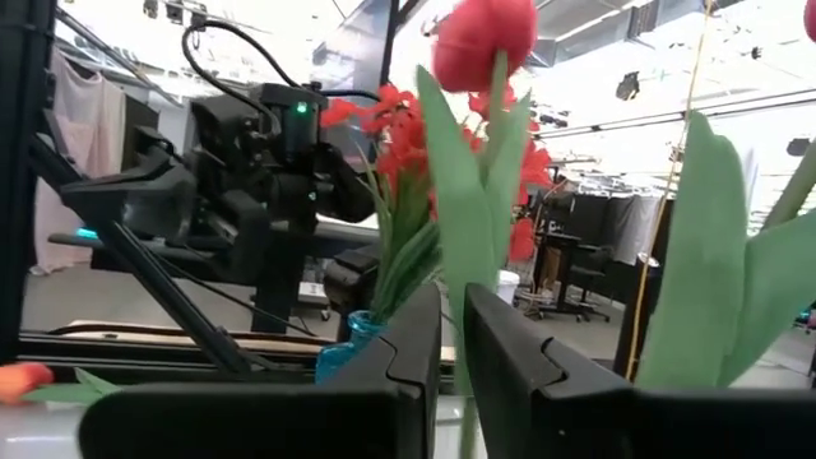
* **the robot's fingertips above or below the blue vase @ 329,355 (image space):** above
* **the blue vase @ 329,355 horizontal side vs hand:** left
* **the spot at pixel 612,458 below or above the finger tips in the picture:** below
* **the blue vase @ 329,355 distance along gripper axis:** 205 millimetres
